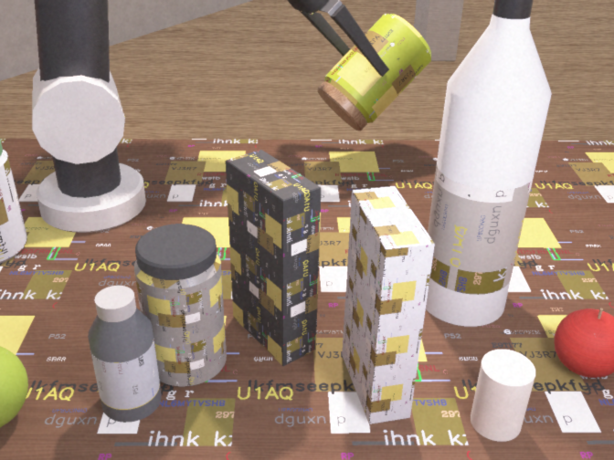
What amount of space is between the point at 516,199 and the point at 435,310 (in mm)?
147

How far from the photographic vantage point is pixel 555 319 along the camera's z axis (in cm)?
69.3

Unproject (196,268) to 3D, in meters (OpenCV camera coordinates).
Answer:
(-0.088, 0.031, 0.541)

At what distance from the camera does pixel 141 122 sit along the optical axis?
2638mm

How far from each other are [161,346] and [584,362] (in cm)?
36.6

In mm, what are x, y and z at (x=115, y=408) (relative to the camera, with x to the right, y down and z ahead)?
(-158, 147, 560)

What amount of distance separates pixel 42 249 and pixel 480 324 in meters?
0.494

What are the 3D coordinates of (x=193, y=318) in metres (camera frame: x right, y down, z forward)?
(-0.094, 0.073, 0.559)

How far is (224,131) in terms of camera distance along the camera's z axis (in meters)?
2.577

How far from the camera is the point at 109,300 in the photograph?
52.5 centimetres

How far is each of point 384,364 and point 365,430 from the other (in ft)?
0.223

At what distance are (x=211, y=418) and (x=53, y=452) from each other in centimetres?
12.7

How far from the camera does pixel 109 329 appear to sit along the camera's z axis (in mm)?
525

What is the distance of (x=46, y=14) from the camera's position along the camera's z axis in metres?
0.709

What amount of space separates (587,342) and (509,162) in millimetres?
171

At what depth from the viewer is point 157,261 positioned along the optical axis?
1.759ft

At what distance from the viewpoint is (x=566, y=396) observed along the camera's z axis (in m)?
0.603

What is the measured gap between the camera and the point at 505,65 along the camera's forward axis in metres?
0.556
